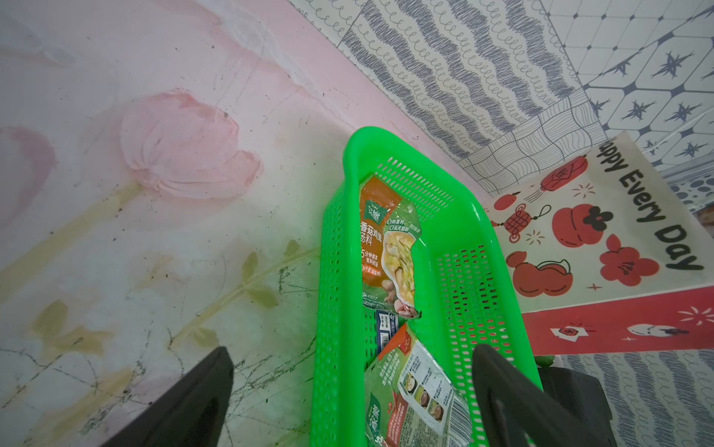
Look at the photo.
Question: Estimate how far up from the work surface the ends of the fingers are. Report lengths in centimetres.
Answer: I'd estimate 13.9 cm.

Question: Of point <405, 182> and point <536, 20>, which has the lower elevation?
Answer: Point <405, 182> is lower.

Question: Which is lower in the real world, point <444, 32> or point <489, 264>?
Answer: Point <489, 264> is lower.

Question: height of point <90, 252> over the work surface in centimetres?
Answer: It's 0.0 cm up.

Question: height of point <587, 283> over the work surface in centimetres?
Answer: Its height is 17.0 cm.

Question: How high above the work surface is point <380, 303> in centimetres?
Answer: Its height is 1.8 cm.

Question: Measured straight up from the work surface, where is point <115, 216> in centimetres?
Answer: Its height is 0.0 cm.

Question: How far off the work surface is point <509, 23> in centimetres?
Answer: Its height is 21.5 cm.

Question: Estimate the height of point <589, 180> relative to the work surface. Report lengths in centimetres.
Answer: It's 21.0 cm up.

